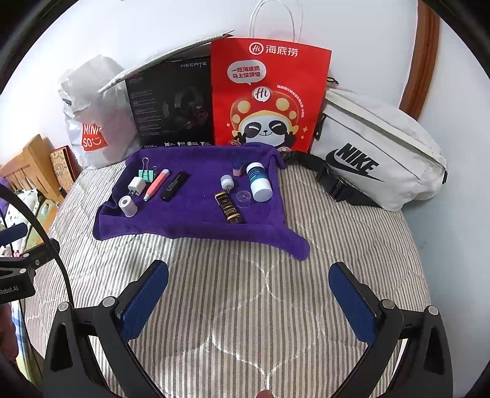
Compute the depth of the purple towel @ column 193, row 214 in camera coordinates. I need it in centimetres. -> I'd say 32.3 cm.
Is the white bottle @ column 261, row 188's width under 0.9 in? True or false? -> False
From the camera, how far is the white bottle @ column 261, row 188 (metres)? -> Approximately 0.321 m.
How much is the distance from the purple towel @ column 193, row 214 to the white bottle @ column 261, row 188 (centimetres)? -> Roughly 12.7 cm in a straight line.
